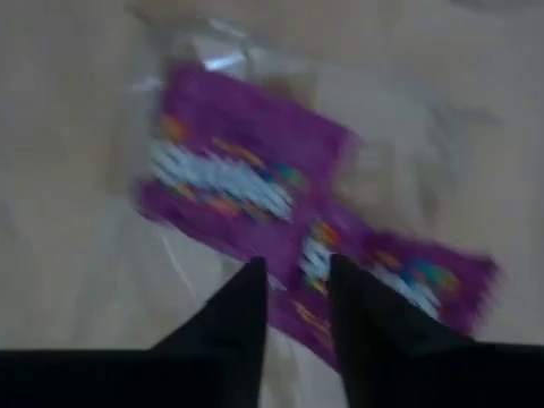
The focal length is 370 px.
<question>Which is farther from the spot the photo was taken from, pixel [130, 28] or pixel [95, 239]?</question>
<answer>pixel [95, 239]</answer>
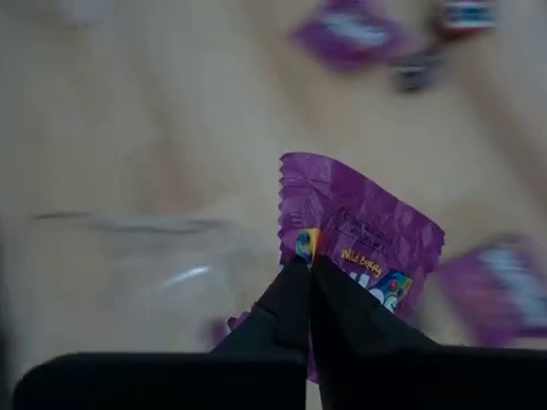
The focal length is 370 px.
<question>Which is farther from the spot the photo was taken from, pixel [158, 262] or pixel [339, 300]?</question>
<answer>pixel [158, 262]</answer>
